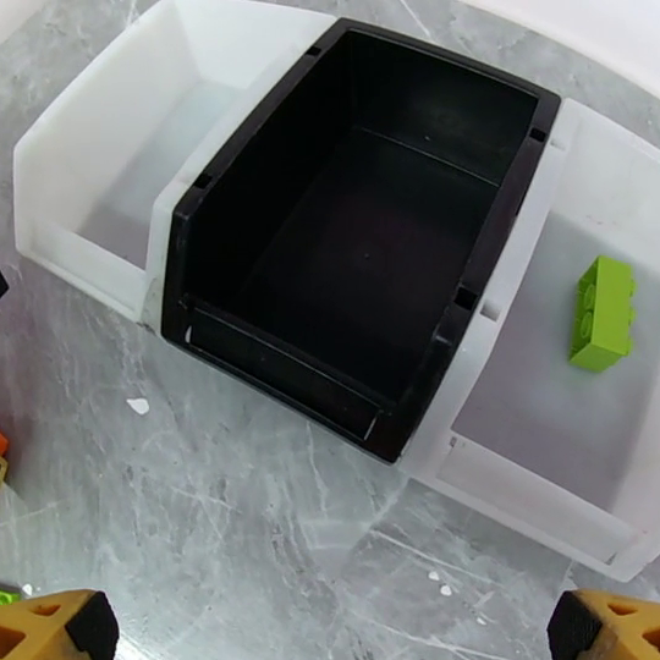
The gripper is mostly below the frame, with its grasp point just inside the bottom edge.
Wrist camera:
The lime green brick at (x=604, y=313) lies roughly 0.190 m from the fingertips.
